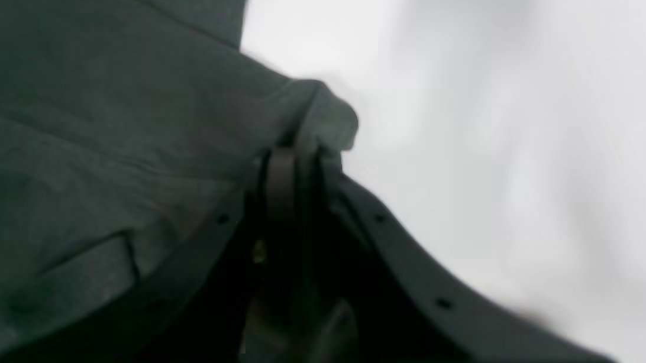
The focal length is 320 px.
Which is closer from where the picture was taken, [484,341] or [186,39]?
[484,341]

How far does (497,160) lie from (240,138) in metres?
0.098

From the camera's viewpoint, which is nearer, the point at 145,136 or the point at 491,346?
the point at 491,346

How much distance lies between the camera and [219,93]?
0.417ft

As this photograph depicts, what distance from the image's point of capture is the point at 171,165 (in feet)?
0.415

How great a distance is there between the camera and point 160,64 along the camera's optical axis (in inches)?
5.06

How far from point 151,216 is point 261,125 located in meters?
0.058

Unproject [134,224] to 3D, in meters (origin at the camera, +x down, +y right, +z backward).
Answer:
(0.018, -0.076, -0.126)

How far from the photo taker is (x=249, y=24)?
13.2cm

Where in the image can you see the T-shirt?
(89, 135)

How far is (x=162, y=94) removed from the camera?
5.03 inches

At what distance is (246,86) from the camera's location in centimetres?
12.7

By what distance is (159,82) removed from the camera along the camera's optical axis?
128 mm

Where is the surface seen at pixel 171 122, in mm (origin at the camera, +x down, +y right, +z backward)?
(-24, -61, -127)

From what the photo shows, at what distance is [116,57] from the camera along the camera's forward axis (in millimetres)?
129

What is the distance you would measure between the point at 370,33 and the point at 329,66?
0.068 feet

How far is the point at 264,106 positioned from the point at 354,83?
0.123ft
